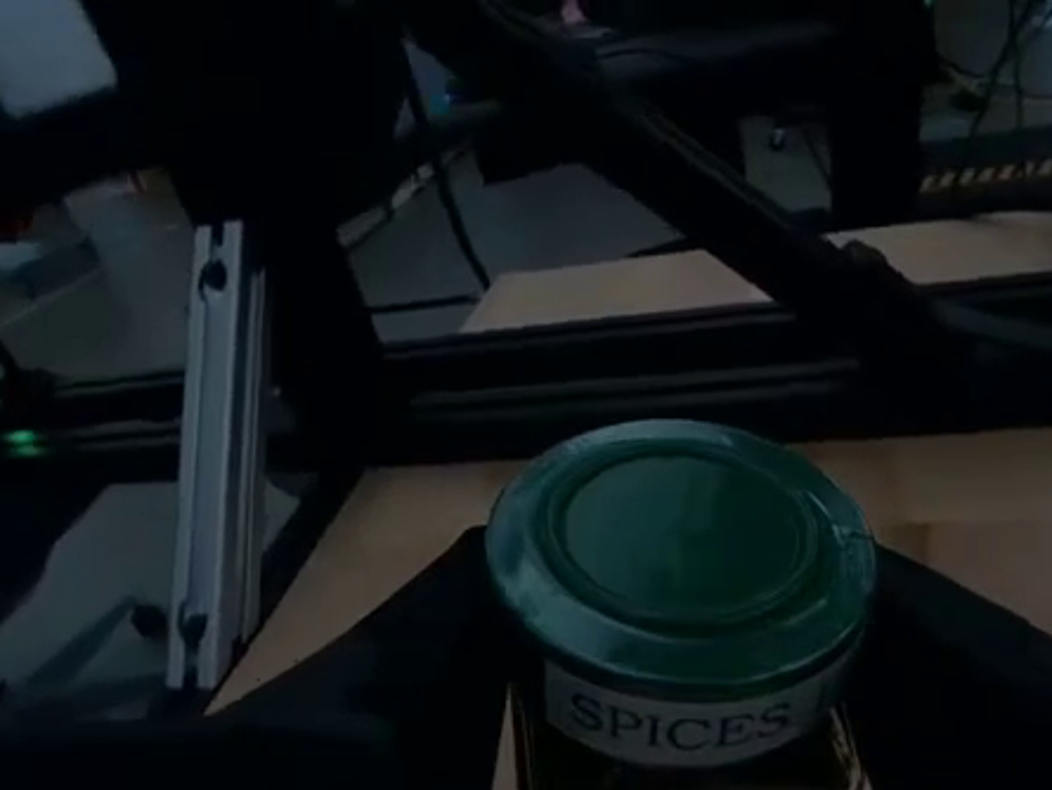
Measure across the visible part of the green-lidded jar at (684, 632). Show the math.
True size ~ 3.3 cm
Opposite edges: (530, 637), (861, 627)
Apparent size = sqrt((861 - 530)**2 + (637 - 627)**2) = 331 px
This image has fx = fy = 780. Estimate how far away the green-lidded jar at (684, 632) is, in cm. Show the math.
Distance = focal length * true size / apparent size = 780 * 3.3 / 331 = 7.8 cm
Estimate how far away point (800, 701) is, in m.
0.076
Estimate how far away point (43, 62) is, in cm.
384.5
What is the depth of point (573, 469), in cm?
9.4
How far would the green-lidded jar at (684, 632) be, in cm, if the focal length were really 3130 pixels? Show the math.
Distance = focal length * true size / apparent size = 3130 * 3.3 / 331 = 31.2 cm
